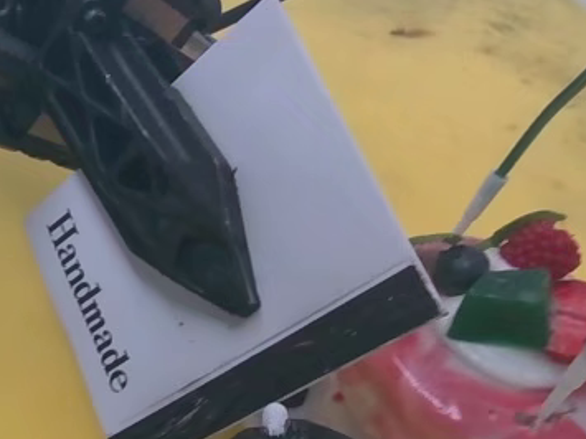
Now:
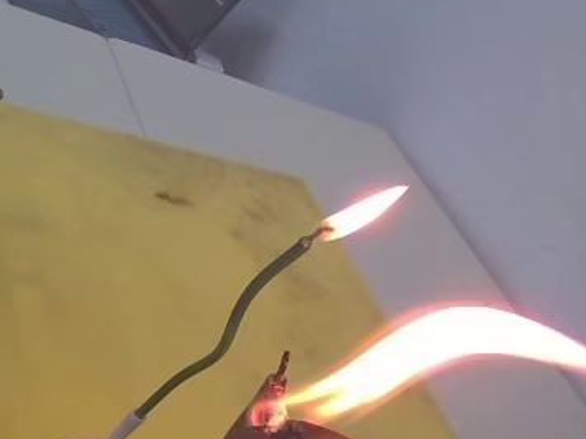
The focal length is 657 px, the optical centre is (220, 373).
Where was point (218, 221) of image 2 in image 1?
[464, 43]
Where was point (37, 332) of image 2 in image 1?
hidden
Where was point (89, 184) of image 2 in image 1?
[321, 38]
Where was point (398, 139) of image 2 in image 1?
out of view
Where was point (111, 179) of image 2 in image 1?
[341, 29]
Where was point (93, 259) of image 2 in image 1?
[349, 107]
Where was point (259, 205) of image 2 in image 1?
[505, 15]
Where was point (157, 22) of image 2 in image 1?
out of view
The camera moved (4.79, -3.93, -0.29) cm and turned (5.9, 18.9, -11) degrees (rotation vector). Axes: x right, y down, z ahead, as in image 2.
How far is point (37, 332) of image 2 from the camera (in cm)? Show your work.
In image 1: hidden, so can't triangulate
Depth ≈ 33.9 cm
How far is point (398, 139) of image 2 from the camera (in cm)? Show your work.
In image 1: out of view, so can't triangulate
Depth ≈ 88.3 cm
